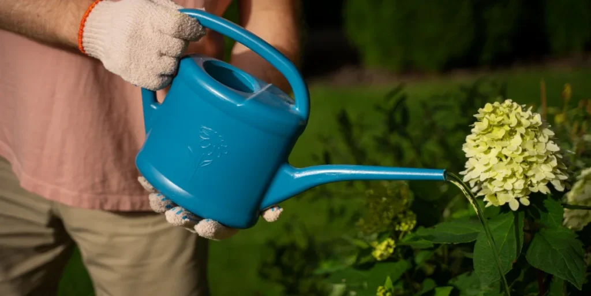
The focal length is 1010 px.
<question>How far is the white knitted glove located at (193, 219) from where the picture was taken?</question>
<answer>1.26 meters</answer>
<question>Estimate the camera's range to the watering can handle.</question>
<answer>1.22 meters</answer>
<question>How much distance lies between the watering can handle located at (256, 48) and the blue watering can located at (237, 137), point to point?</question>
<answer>0.11 meters</answer>
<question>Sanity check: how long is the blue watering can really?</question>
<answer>0.37 meters</answer>
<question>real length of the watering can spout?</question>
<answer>0.21 meters</answer>
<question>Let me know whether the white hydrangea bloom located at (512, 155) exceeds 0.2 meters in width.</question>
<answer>no</answer>
